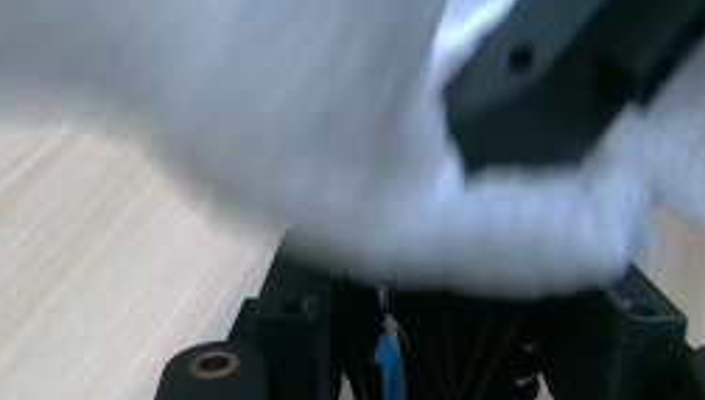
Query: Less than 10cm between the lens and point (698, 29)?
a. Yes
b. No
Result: a. Yes
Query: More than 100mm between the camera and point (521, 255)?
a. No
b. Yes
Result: a. No
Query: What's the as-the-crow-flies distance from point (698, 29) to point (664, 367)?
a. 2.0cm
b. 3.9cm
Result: b. 3.9cm
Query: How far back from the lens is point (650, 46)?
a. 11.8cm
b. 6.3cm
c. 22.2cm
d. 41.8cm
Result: b. 6.3cm
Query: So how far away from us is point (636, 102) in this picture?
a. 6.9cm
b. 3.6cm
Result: a. 6.9cm
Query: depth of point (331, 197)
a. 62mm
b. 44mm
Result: a. 62mm
